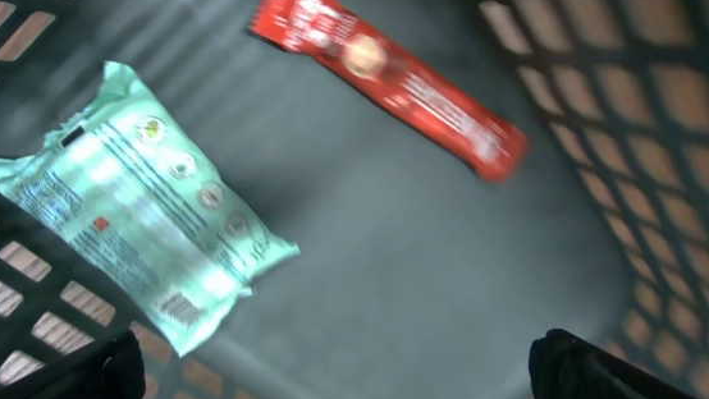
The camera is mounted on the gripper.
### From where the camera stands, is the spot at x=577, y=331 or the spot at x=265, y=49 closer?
Should be the spot at x=265, y=49.

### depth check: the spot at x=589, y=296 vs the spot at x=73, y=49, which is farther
It would be the spot at x=589, y=296.

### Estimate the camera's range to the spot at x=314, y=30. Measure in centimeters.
Approximately 18.4 centimeters.

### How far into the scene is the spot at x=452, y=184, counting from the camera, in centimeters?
It's 24.0 centimeters away.

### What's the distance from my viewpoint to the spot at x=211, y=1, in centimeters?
I'd estimate 18.3 centimeters.

